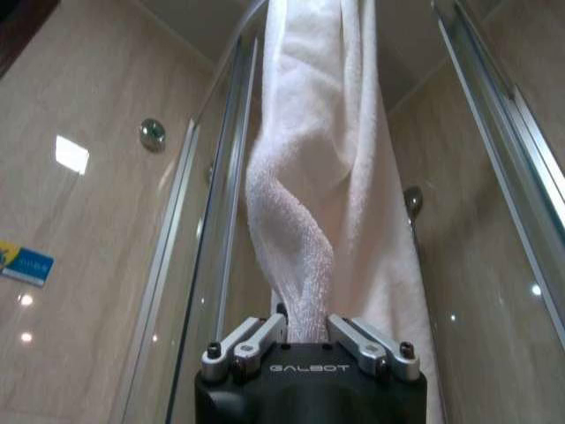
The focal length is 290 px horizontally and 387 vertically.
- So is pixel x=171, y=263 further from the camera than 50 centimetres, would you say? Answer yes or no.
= yes
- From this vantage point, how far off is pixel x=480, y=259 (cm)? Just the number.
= 92.5
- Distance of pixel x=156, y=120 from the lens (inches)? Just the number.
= 42.0
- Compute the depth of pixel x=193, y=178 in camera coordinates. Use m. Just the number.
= 1.039
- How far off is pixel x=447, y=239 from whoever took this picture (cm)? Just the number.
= 104.1
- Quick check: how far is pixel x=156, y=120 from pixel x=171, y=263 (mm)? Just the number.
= 441
